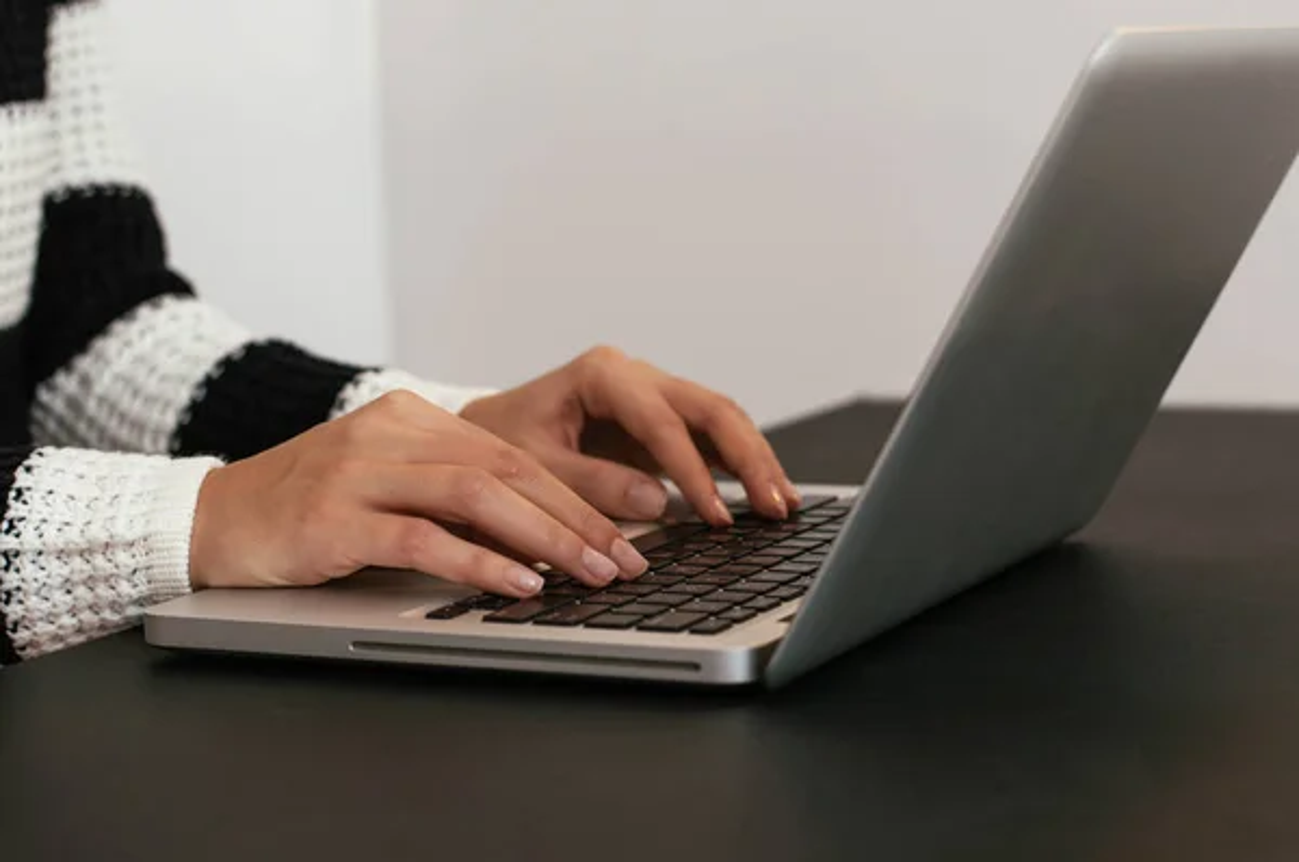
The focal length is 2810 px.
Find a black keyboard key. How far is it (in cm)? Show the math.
Position in the image: (529, 609)
Edge pixels: (483, 620), (570, 598)
Apparent size = √((570 - 483)² + (620 - 598)²) = 90 px
Actual size ≈ 3.2 cm
Depth = focal length · actual size / apparent size = 2810 · 3.2 / 90 = 99.9 cm
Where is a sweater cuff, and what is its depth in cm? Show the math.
Position in the image: (403, 382)
Edge pixels: (343, 390), (496, 390)
Apparent size = 496 - 343 = 153 px
Actual size ≈ 7.8 cm
Depth = focal length · actual size / apparent size = 2810 · 7.8 / 153 = 143.3 cm
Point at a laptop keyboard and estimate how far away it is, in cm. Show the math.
Position in the image: (687, 579)
Edge pixels: (431, 618), (834, 536)
Apparent size = √((834 - 431)² + (618 - 536)²) = 411 px
Actual size ≈ 15.4 cm
Depth = focal length · actual size / apparent size = 2810 · 15.4 / 411 = 105.3 cm
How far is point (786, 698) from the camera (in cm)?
94.9
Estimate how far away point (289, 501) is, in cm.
109.8
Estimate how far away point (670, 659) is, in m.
0.950
